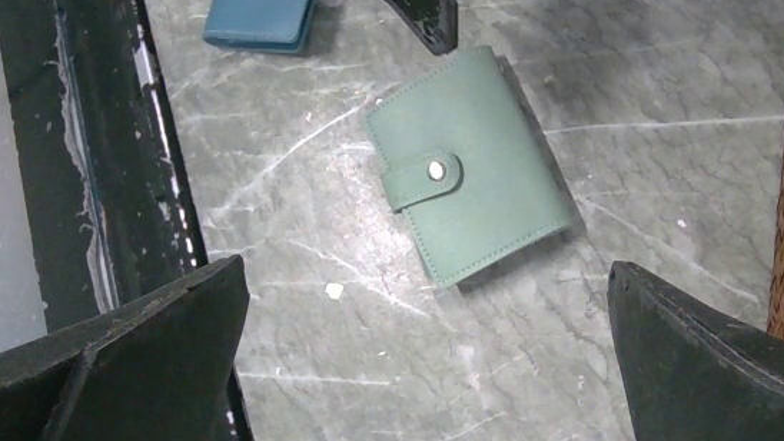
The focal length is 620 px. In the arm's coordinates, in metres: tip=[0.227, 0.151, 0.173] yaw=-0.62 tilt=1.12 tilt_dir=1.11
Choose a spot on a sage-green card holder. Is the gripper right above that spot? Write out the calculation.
Sage-green card holder: pixel (471, 183)
Where the gripper would land: (541, 308)
Gap right in the image: about -0.029 m
Gap up in the image: about 0.060 m
Image right, in the arm's axes = (cos(yaw), sin(yaw)) = (cos(-0.62), sin(-0.62)) = (0.814, -0.581)
Image up, in the arm's axes = (-sin(yaw), cos(yaw)) = (0.581, 0.814)
Move = gap right * image right + gap up * image up = -0.029 * (0.814, -0.581) + 0.060 * (0.581, 0.814) = (0.011, 0.066) m
New position = tip + move = (0.227, 0.151) + (0.011, 0.066) = (0.238, 0.217) m
Length of the move = sqrt(0.011^2 + 0.066^2) = 0.067 m
Lined up (within 0.02 m)? 0.067 >= 0.02, so no
